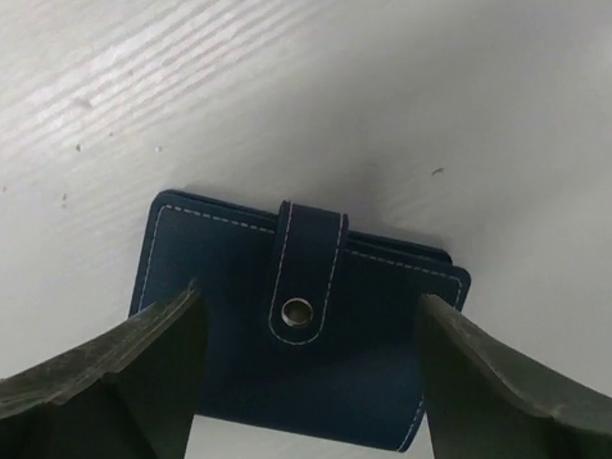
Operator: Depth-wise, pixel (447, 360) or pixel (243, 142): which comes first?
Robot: Pixel (447, 360).
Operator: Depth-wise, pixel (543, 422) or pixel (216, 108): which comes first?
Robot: Pixel (543, 422).
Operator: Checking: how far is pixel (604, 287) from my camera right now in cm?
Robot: Approx. 20.1 cm.
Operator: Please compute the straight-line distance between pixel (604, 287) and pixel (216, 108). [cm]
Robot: Approx. 15.3 cm.
